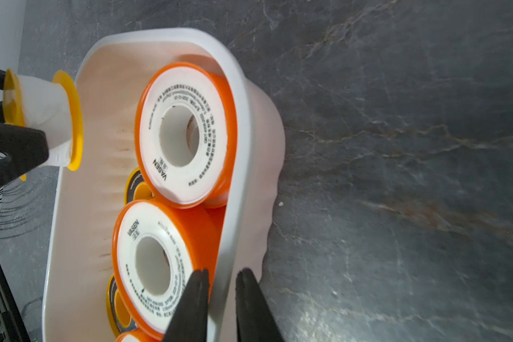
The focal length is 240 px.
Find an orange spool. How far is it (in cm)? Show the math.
Pixel: (164, 245)
Opposite edges: (149, 334), (171, 207)
Apparent size = √((171 − 149)² + (334 − 207)²) = 129 px
Actual size ≈ 7.3 cm
Distance = focal length × actual size ÷ apparent size = 240 × 7.3 ÷ 129 = 13.6 cm
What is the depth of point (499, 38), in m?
0.096
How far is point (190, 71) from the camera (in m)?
0.122
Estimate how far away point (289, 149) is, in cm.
14.6
